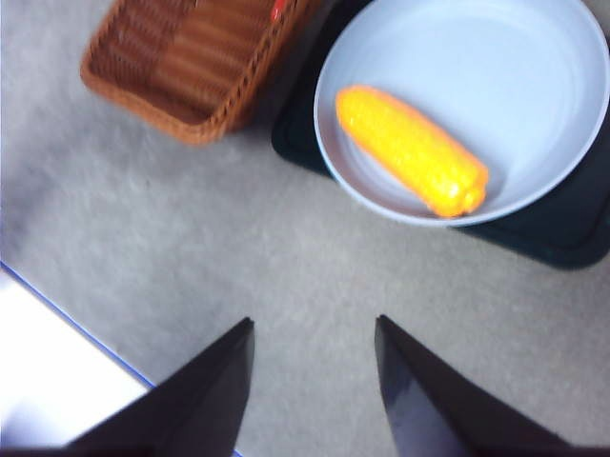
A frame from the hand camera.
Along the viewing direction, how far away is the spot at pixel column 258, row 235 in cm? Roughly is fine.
The spot at pixel column 258, row 235 lies at roughly 36 centimeters from the camera.
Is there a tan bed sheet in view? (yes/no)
No
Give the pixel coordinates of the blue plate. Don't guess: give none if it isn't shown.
column 515, row 67
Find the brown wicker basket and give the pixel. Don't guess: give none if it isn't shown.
column 182, row 67
